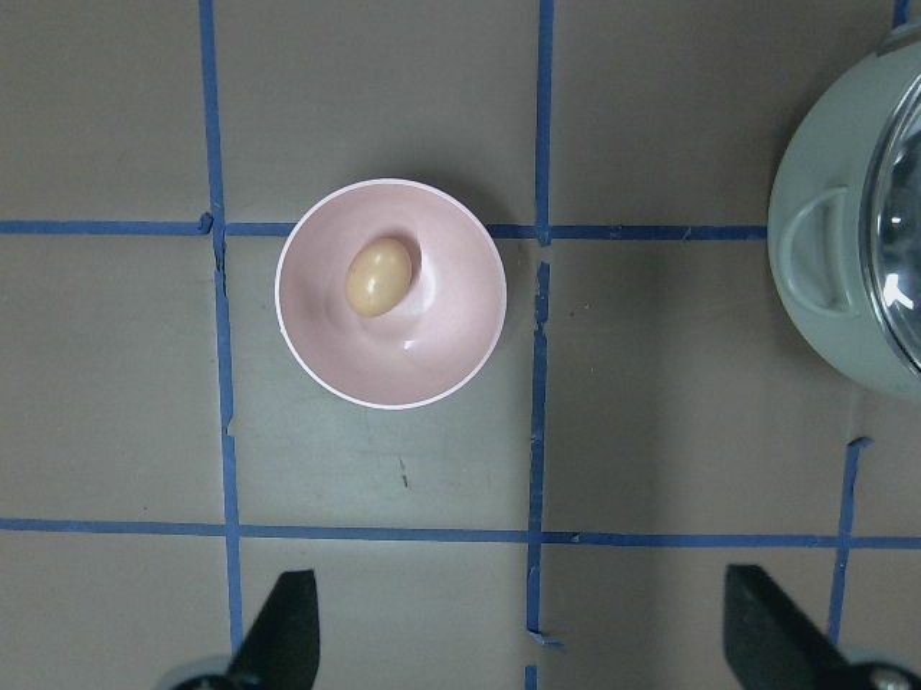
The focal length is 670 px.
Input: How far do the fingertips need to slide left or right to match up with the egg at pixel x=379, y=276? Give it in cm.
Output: 7 cm to the left to line up with the egg at pixel x=379, y=276.
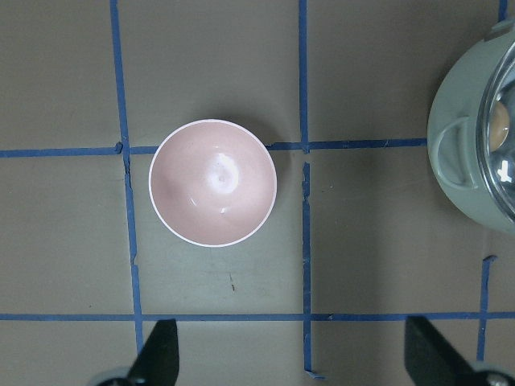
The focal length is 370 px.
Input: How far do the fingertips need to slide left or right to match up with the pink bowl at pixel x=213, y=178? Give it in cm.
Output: 7 cm to the left to line up with the pink bowl at pixel x=213, y=178.
